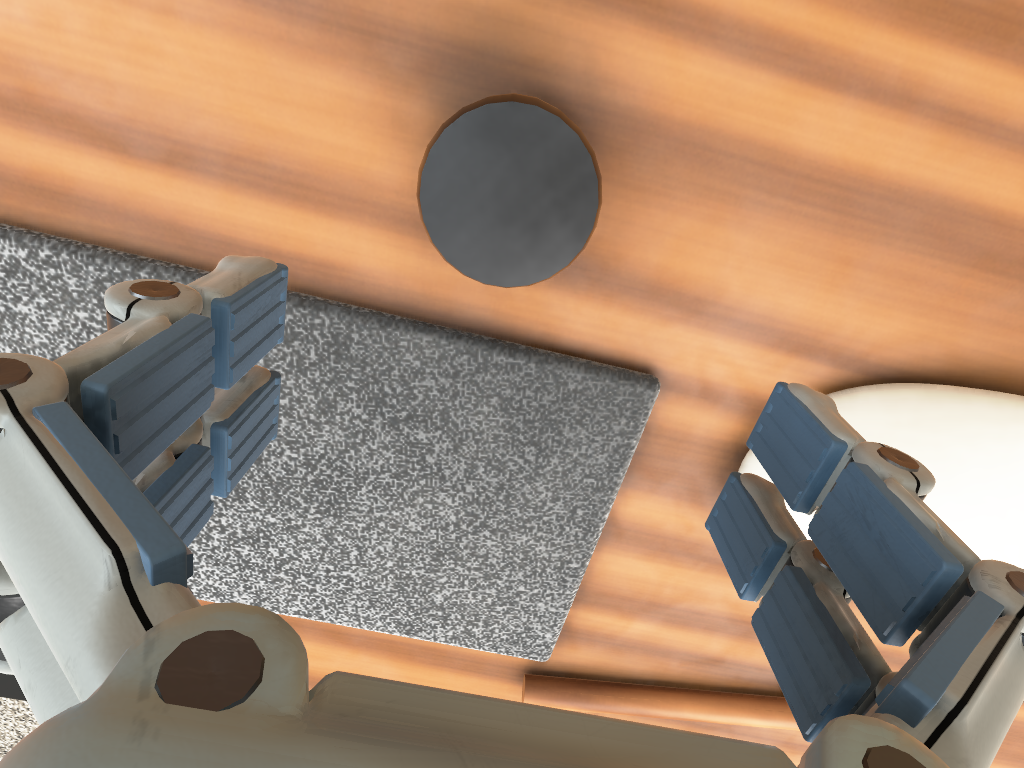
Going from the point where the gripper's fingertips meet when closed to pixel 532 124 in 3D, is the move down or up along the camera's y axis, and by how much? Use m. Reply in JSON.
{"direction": "up", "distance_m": 0.096}

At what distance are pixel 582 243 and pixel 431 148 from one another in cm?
6.5

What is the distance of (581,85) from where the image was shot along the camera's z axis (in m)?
0.241

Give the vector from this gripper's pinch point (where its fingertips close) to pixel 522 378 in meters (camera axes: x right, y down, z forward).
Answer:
(0.003, -0.009, 0.141)

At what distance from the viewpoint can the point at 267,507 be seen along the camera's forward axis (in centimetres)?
33.0

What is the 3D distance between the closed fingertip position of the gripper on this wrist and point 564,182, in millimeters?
102

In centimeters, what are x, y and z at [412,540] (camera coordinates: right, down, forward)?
(-5.8, 9.2, 34.0)

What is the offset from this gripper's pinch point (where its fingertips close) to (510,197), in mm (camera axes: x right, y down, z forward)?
(-2, -75, 64)

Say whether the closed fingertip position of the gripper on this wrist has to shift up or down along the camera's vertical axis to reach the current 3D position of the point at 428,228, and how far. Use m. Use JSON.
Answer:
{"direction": "up", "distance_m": 0.065}

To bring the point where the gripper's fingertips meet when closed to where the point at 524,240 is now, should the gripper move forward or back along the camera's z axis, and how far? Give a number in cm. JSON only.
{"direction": "forward", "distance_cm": 7.2}

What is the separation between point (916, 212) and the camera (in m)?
0.261

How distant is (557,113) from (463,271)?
0.216ft

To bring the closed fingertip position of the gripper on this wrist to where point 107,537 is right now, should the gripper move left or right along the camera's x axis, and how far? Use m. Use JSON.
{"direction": "left", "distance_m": 0.042}

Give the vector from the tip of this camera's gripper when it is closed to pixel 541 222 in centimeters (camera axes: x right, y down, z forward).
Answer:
(0.9, -6.6, 6.8)

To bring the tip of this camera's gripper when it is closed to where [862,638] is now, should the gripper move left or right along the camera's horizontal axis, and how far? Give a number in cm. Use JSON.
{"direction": "right", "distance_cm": 6.6}

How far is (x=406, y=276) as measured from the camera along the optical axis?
0.916 feet

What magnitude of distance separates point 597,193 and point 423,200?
64 millimetres

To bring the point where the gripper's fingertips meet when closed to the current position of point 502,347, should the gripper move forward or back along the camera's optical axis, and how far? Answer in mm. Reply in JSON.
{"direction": "forward", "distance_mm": 136}

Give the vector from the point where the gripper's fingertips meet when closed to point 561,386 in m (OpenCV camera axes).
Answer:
(0.023, -0.005, 0.143)

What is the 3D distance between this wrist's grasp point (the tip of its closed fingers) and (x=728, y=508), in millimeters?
62
